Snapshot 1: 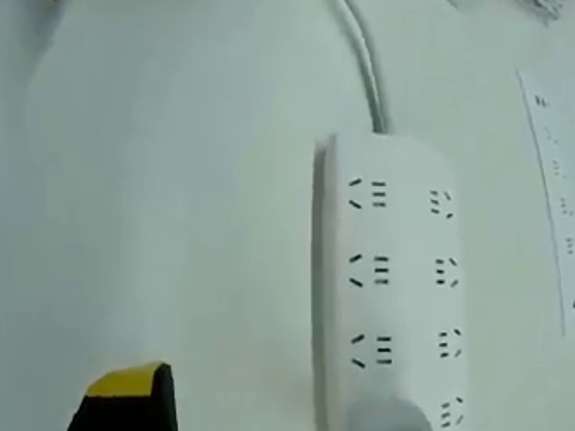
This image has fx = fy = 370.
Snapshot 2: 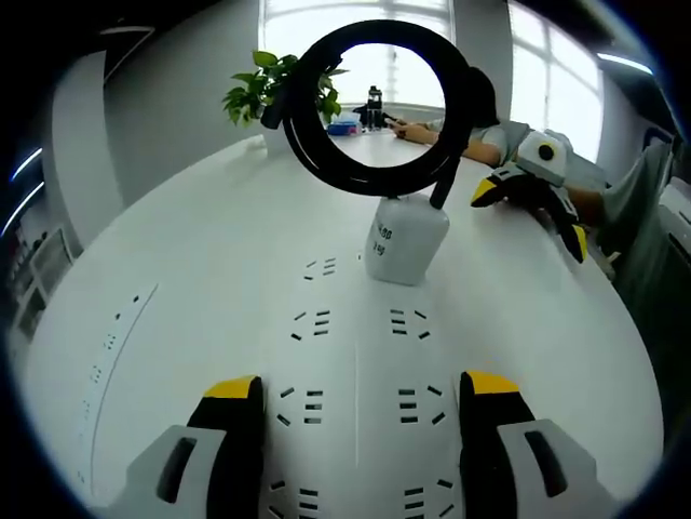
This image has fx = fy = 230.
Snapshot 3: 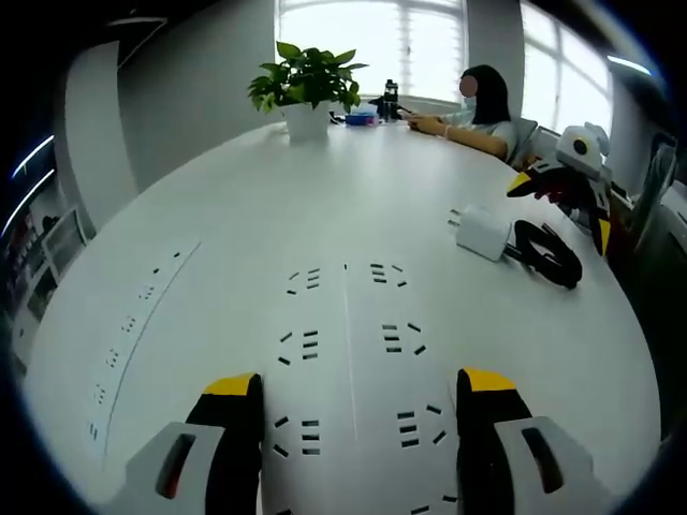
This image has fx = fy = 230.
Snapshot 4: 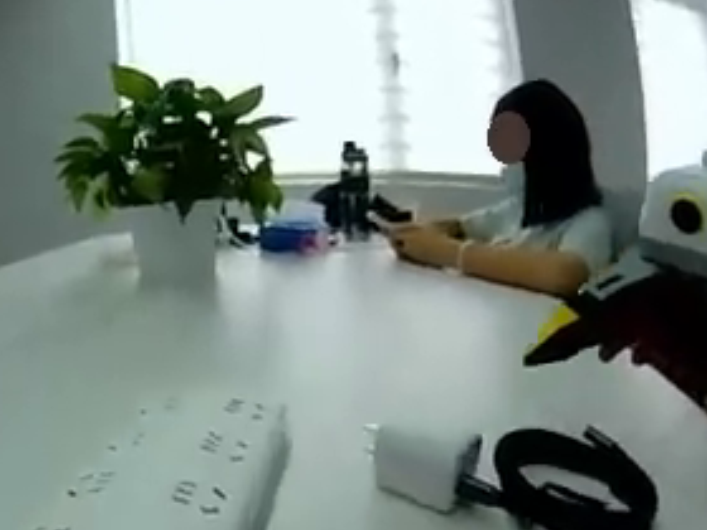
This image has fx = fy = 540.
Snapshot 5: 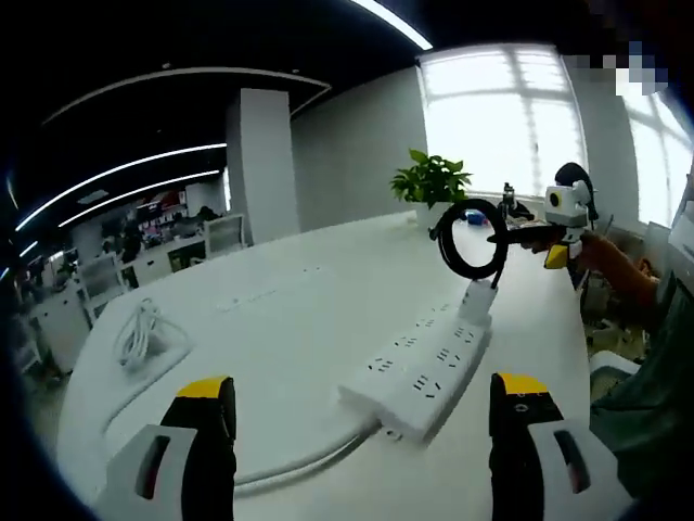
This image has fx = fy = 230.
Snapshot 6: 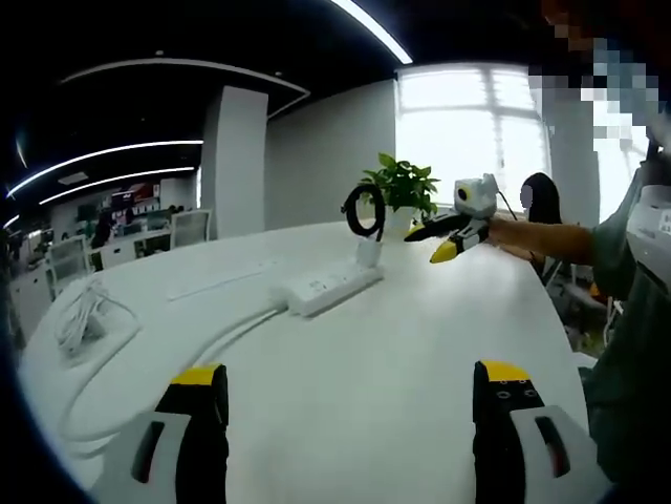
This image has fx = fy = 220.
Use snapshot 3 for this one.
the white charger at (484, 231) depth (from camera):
6.9 inches
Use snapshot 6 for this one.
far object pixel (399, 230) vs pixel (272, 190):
pixel (272, 190)
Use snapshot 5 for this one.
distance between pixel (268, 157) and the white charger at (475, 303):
122.9 inches
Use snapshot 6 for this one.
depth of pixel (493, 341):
8.1 inches
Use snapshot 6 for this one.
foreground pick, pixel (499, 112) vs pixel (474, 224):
pixel (474, 224)
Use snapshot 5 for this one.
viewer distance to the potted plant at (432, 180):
33.9 inches
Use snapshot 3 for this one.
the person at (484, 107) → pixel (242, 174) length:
35.0 inches
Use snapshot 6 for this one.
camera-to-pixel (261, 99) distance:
92.7 inches
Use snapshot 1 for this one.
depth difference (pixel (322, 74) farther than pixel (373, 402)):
3.5 inches
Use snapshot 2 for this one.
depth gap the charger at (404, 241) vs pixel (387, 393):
1.5 inches
